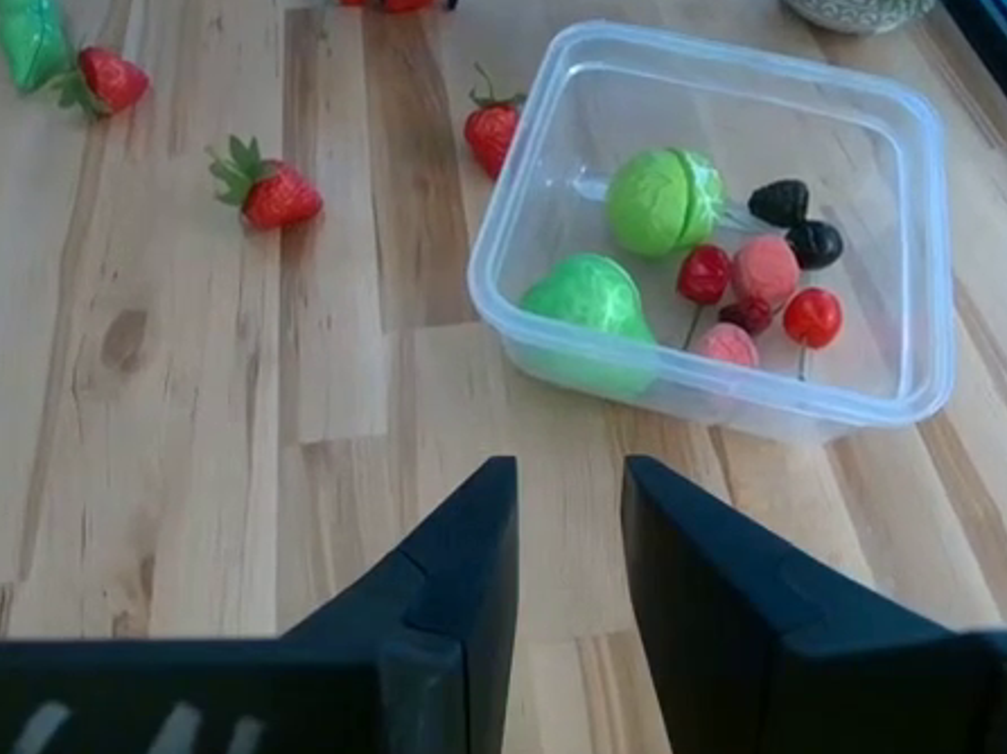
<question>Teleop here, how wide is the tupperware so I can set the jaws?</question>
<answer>17.4 cm</answer>
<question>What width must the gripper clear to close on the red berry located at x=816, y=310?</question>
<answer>2.4 cm</answer>
